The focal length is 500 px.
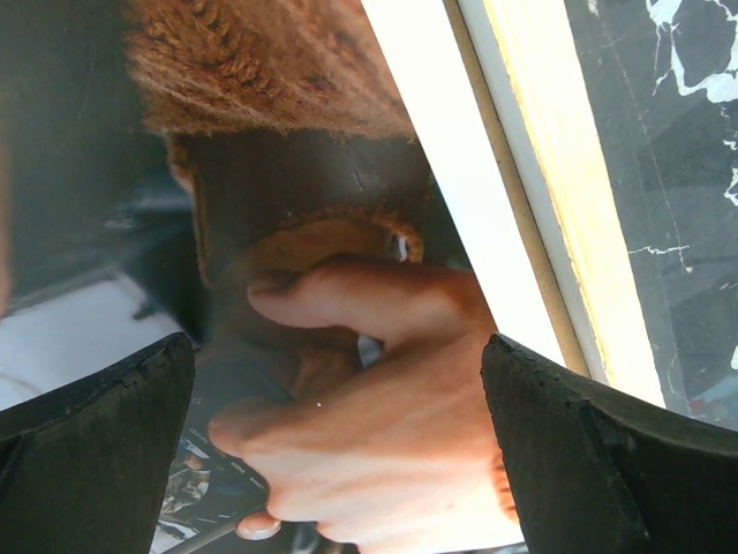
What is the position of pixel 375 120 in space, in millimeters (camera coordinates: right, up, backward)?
(1, 37, -118)

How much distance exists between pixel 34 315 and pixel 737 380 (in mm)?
245

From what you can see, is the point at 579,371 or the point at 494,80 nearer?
the point at 494,80

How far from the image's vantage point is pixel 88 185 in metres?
0.115

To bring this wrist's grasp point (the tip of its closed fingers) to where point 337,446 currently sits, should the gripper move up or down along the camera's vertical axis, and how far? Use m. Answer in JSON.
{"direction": "down", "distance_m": 0.040}

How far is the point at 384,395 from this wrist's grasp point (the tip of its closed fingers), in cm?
2.9

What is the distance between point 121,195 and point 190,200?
1.6 centimetres

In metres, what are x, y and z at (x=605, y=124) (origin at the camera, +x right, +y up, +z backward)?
(0.063, 0.040, -0.135)

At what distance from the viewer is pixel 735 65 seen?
13.3 centimetres

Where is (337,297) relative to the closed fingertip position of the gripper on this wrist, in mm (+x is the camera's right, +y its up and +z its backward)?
(1, 13, 7)

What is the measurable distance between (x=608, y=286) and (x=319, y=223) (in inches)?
3.48

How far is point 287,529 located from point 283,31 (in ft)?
0.579

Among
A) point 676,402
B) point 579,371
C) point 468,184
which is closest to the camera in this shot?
point 468,184

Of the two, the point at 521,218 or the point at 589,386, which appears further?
the point at 521,218

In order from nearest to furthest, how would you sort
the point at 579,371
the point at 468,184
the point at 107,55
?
the point at 107,55 → the point at 468,184 → the point at 579,371

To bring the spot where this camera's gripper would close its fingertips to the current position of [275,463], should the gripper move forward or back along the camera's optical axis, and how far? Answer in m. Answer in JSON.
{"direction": "forward", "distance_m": 0.025}

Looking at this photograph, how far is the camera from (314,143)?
119 mm

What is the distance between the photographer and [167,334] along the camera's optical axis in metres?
0.139

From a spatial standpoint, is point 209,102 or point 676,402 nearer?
point 209,102

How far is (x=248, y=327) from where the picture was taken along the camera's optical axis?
143mm

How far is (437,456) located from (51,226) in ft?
0.481

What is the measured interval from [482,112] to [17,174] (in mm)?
110

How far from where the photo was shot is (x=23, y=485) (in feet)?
0.222

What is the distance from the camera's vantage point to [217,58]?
0.106m

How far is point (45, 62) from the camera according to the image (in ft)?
0.332

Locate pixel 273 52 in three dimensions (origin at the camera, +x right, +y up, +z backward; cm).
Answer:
(-2.1, 4.9, -10.7)

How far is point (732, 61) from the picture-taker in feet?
0.435
